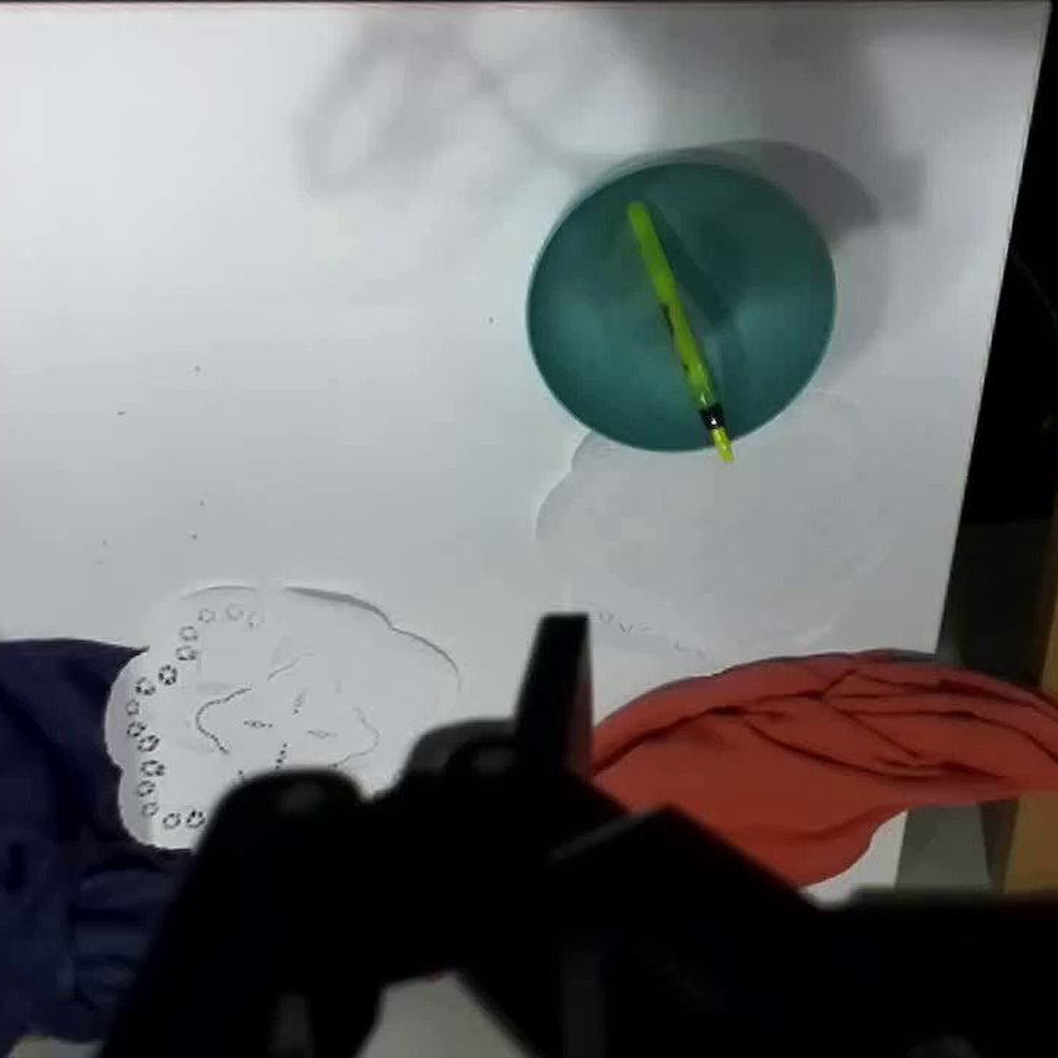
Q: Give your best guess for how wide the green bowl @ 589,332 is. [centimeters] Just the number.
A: 17.5
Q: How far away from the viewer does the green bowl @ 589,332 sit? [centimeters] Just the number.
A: 65.0
